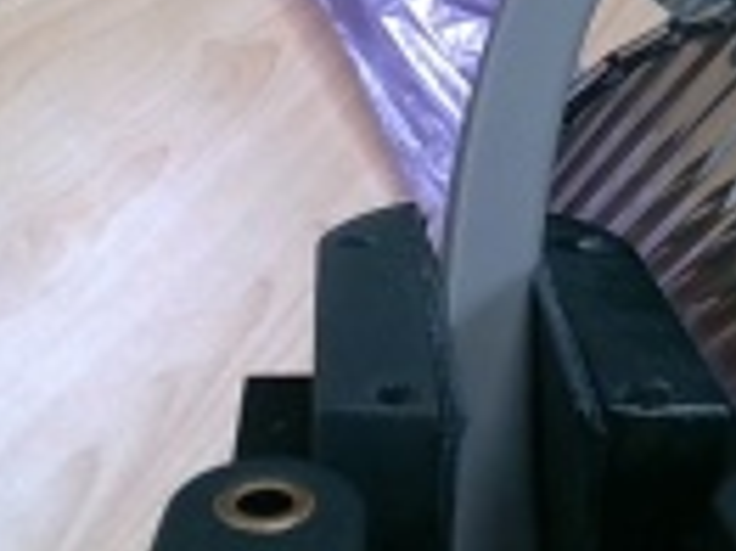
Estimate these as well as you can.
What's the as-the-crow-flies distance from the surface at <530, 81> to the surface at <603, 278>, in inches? It comes to 0.8 in.
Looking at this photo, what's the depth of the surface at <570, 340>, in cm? Its depth is about 8.6 cm.
